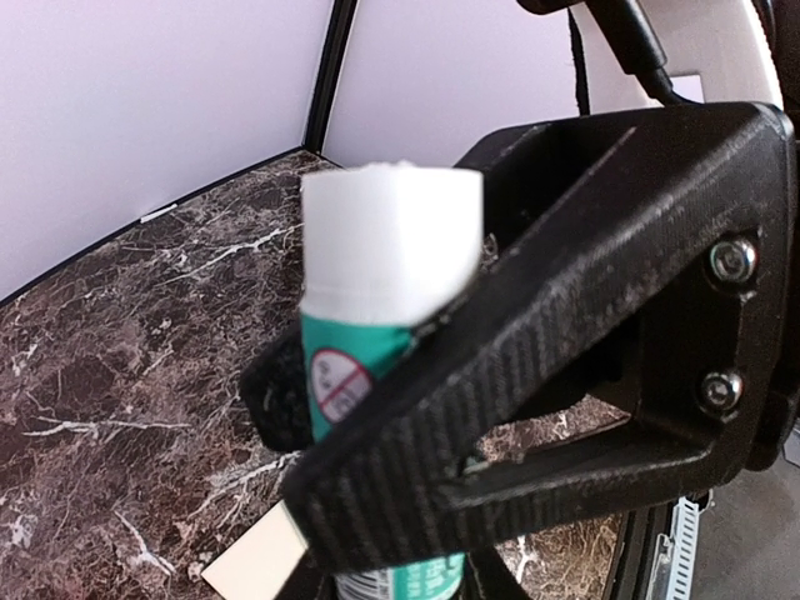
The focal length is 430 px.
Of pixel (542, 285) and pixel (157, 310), pixel (542, 285) is higher.
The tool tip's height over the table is 26.1 centimeters.
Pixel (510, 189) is 32.8 centimeters above the table.
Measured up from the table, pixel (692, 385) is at 32.6 centimeters.
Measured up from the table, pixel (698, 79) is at 36.5 centimeters.
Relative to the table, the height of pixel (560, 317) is 33.6 centimeters.
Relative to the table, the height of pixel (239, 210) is 0.0 centimeters.
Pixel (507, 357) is 33.2 centimeters above the table.
